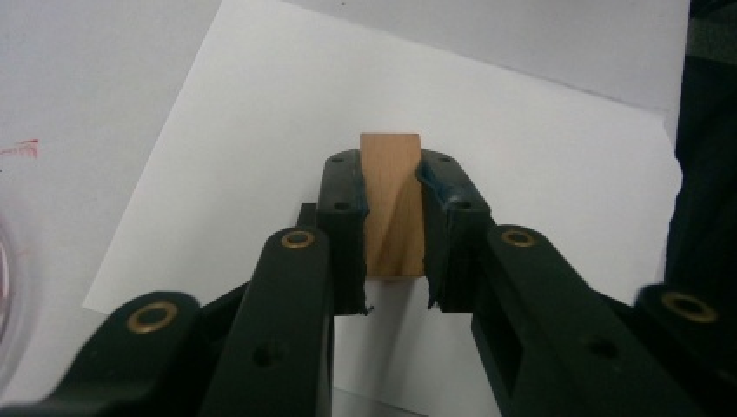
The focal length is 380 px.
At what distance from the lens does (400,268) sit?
0.095 metres

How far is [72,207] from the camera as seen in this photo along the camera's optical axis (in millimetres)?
110

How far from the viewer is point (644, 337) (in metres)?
0.063

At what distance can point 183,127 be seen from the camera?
11.7 cm

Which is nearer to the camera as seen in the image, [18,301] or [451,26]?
[18,301]

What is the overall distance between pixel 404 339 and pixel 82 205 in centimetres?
10.2

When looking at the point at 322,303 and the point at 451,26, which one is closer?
the point at 322,303

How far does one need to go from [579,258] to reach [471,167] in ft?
0.138

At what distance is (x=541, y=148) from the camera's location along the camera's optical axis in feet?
0.395

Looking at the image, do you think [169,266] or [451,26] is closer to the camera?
[169,266]

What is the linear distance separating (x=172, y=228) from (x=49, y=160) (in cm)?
4.4

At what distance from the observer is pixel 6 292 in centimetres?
10.4

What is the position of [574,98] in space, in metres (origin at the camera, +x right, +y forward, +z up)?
(0.068, 0.125, 0.037)

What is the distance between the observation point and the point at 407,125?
0.394 feet

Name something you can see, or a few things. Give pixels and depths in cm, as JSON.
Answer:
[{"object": "small wooden block", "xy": [393, 204], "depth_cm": 9.7}]

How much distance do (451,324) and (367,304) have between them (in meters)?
0.024

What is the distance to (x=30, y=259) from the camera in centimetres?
10.7

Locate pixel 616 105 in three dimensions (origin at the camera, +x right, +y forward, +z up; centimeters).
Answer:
(8.3, 12.5, 3.5)
